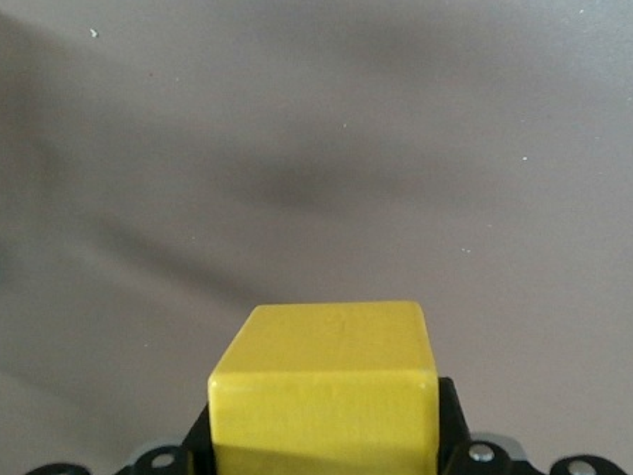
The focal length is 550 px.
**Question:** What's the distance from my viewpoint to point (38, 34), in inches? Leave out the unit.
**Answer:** 16.5

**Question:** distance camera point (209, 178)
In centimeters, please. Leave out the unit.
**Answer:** 41.9

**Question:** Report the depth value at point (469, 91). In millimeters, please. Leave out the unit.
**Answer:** 328

